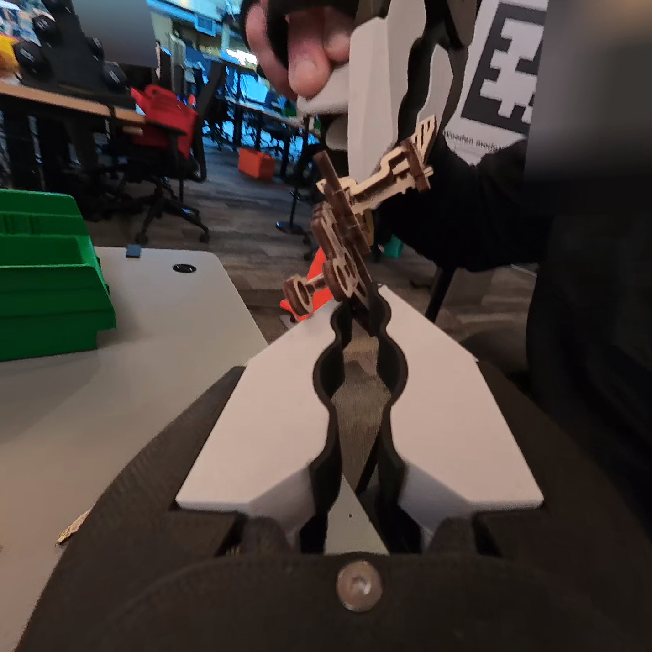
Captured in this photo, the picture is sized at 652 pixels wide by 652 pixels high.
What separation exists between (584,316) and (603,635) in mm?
280

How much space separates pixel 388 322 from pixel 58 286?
0.35 metres

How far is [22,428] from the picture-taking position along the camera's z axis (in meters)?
0.32

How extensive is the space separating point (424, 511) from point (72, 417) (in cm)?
35.7

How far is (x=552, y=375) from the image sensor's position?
0.912 ft

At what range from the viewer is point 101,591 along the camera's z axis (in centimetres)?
5.5

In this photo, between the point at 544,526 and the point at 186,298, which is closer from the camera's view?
the point at 544,526

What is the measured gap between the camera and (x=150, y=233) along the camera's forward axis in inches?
98.19

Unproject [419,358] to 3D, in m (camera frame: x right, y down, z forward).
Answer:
(0.025, 0.009, 0.094)

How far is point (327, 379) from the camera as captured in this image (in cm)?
9.9

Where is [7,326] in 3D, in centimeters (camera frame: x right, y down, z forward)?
(-27.9, 0.1, 35.8)

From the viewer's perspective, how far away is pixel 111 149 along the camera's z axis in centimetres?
220.0

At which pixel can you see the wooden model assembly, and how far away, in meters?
[345, 253], 0.124 meters

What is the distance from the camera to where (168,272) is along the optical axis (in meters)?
0.60

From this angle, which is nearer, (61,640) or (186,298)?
(61,640)

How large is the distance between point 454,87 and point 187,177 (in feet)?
8.24

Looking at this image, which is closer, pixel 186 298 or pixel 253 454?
pixel 253 454

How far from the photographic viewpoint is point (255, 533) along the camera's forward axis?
0.06 meters
